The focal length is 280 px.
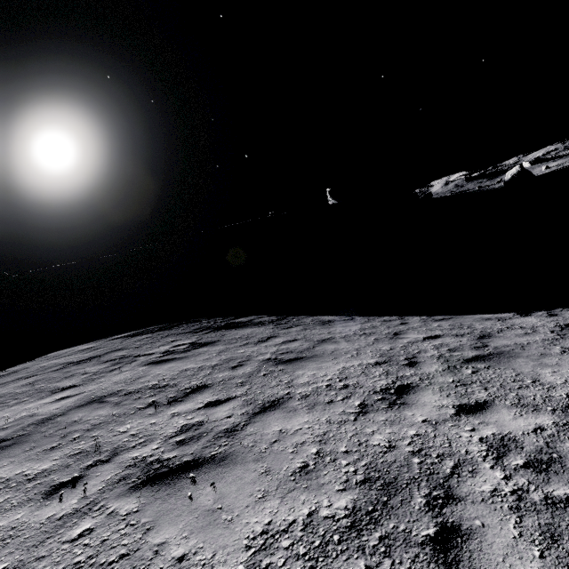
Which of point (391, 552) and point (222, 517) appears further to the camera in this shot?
point (222, 517)

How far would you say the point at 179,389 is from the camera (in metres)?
6.30

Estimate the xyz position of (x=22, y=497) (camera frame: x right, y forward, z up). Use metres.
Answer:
(-3.11, 3.38, -2.53)

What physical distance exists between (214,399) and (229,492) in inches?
108

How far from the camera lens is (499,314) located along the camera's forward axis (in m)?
9.67

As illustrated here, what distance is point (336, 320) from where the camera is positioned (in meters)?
11.7

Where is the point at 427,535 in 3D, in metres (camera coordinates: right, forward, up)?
(1.10, 2.20, -1.94)

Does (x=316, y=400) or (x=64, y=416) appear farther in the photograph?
(x=64, y=416)

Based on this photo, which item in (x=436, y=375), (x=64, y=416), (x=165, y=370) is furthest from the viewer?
(x=165, y=370)

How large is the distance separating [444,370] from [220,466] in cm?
441

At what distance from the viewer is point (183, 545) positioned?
241 cm

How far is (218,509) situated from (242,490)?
0.97 ft

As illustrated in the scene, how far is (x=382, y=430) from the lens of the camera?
369 centimetres

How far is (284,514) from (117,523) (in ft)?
5.38

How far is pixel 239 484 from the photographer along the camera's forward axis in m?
3.04

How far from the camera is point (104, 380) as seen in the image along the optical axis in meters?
7.72

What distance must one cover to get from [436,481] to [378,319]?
858 cm

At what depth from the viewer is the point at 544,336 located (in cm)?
682

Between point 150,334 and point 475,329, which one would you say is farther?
point 150,334

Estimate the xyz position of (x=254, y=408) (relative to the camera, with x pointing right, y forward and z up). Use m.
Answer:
(-0.51, 4.89, -2.13)

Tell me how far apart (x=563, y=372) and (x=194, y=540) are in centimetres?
597

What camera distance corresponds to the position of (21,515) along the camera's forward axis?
10.1 feet

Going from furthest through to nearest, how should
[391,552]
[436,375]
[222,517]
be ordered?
[436,375] → [222,517] → [391,552]
